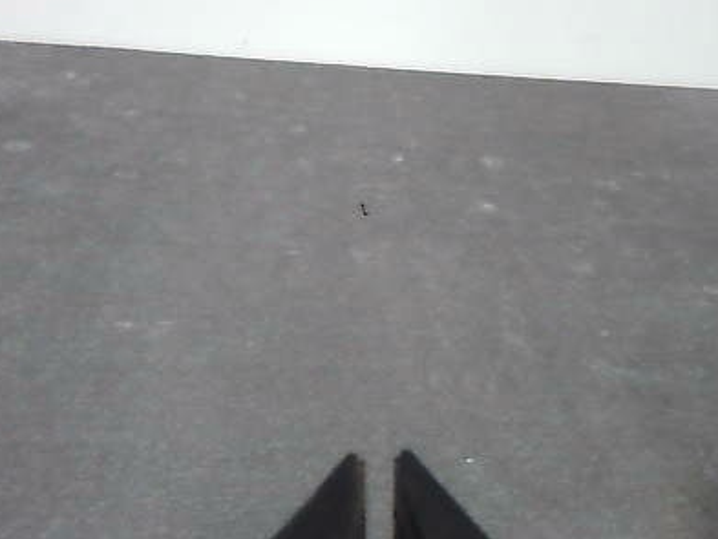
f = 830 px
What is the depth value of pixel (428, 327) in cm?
Close to 38.6 cm.
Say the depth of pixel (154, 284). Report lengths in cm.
Close to 40.0 cm.
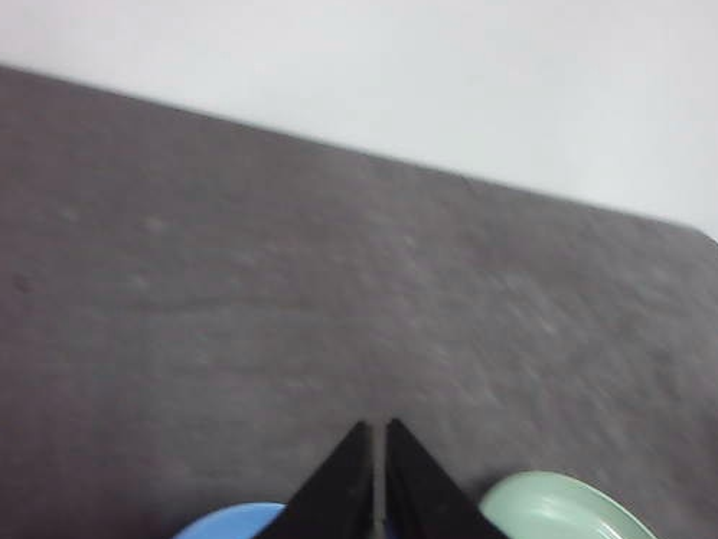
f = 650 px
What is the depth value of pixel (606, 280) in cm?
Close to 83.5 cm.
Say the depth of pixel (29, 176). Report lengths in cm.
Close to 53.6 cm.
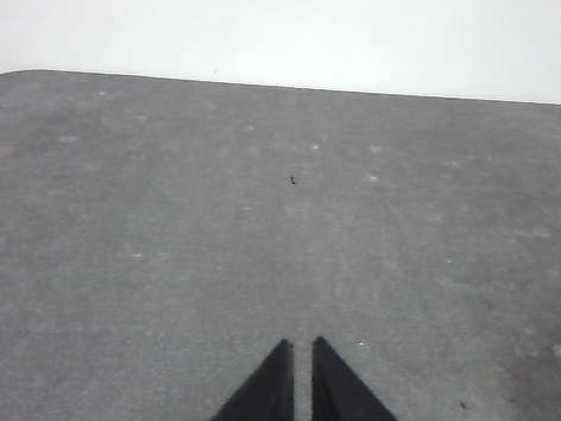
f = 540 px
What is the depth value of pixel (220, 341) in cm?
Close to 30.3 cm.
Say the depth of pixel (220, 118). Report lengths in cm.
Close to 61.2 cm.
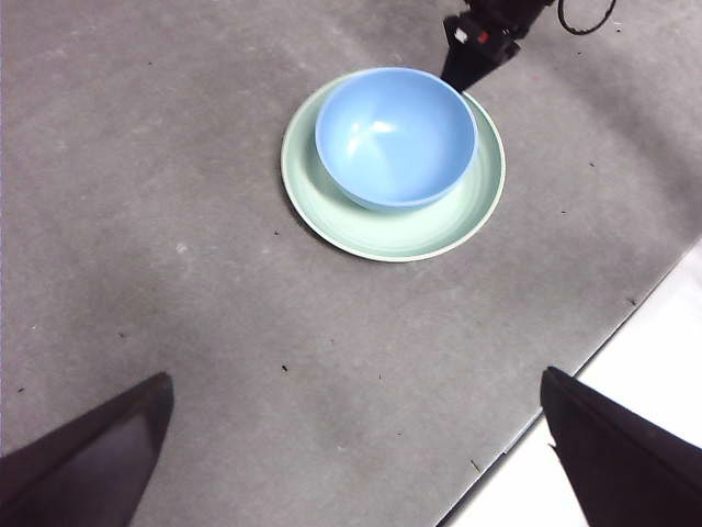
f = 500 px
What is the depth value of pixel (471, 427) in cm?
Close to 38.0 cm.
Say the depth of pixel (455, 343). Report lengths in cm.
Close to 41.1 cm.
